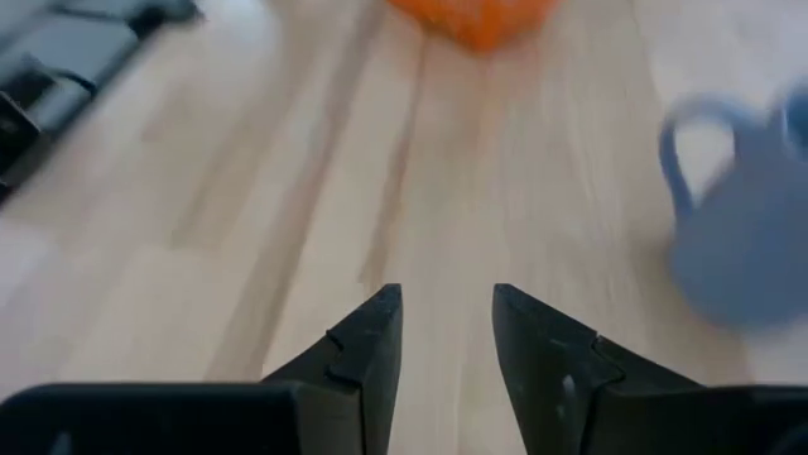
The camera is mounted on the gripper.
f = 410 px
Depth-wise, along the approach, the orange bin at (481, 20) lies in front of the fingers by 26.0 centimetres.
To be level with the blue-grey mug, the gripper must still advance 6.8 centimetres.
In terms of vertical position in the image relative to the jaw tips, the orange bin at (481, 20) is further up.
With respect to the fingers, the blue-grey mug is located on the right.
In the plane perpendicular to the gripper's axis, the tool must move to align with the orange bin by 4.8 centimetres to the right and 9.7 centimetres up.
